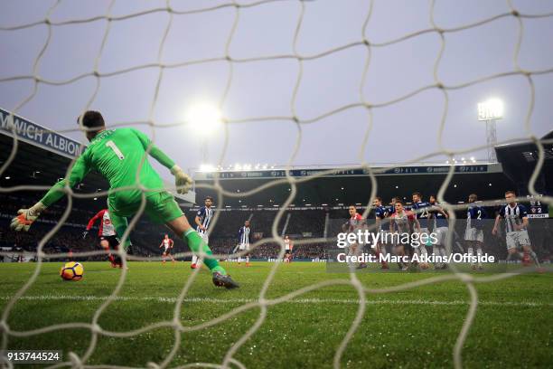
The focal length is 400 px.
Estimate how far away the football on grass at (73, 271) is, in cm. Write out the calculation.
Edge pixels: (60, 271), (84, 271)
True size: about 36.4 cm
Size in pixels = 84 - 60 = 24 px
Distance = focal length * true size / size in pixels = 400 * 36.4 / 24 = 606.7 cm
